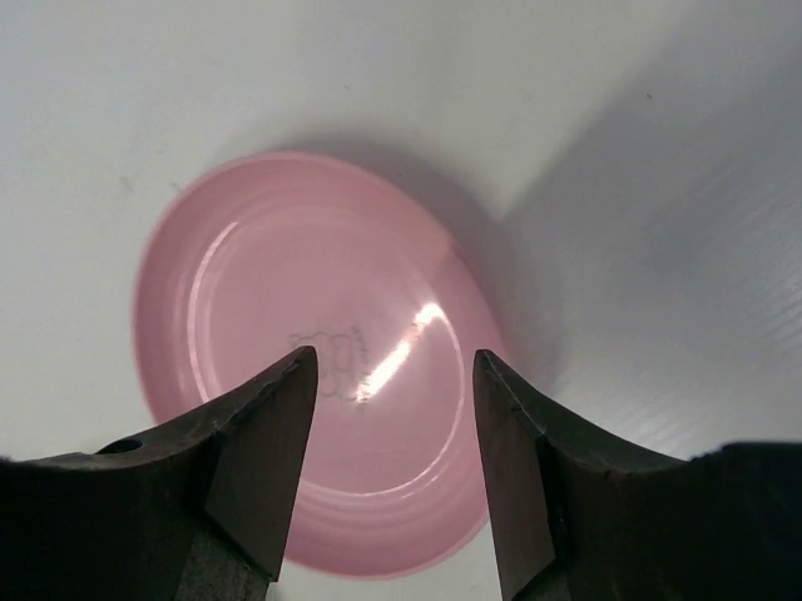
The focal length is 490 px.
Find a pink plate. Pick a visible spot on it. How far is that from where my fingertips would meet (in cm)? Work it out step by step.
Where the fingertips would meet: pixel (392, 360), depth: about 14.9 cm
Pink plate: pixel (288, 249), depth: about 23.7 cm
Forward = object depth - fingertip depth = 23.7 - 14.9 = 8.8 cm
Right of the fingertips: about -5.3 cm
Down from the fingertips: about -4.2 cm
Distance = sqrt(forward^2 + right^2 + down^2) = sqrt(8.8^2 + (-5.3)^2 + (-4.2)^2) = 11.1 cm
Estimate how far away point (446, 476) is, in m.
0.231
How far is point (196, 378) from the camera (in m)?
0.272
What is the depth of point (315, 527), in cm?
26.3
